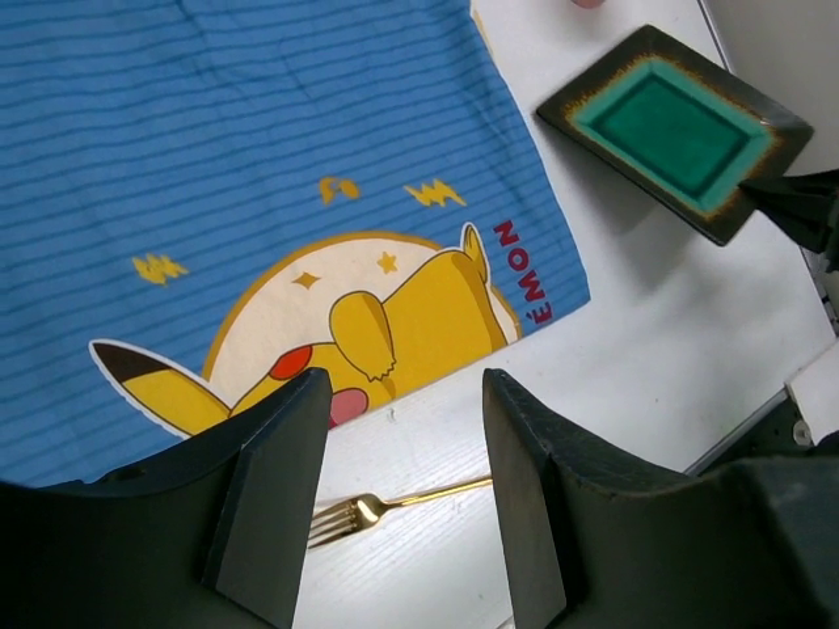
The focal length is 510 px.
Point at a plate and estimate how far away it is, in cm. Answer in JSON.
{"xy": [686, 130], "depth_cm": 49.3}
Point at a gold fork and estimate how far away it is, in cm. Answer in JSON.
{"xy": [357, 514], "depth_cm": 35.2}
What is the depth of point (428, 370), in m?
0.386
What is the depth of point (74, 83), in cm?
31.2
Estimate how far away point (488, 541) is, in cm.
39.0
